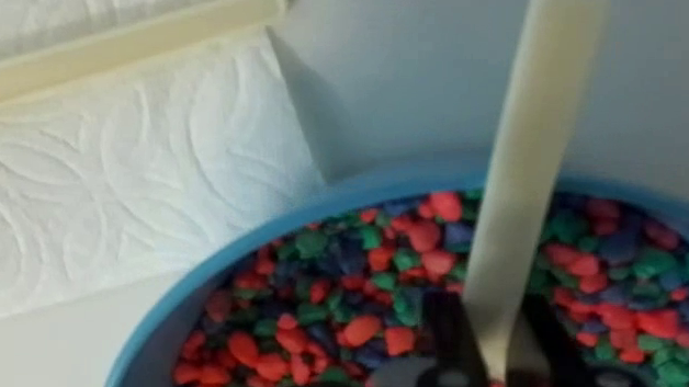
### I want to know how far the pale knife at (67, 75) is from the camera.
199 mm

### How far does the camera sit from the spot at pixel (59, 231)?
225 mm

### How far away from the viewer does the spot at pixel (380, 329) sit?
201 mm

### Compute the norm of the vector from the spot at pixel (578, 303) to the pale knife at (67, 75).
134 mm

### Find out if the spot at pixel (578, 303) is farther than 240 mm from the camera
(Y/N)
N

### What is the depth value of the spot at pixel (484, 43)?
197 mm

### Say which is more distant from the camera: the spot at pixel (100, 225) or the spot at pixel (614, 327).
the spot at pixel (100, 225)

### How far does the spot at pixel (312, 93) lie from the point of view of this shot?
204 mm

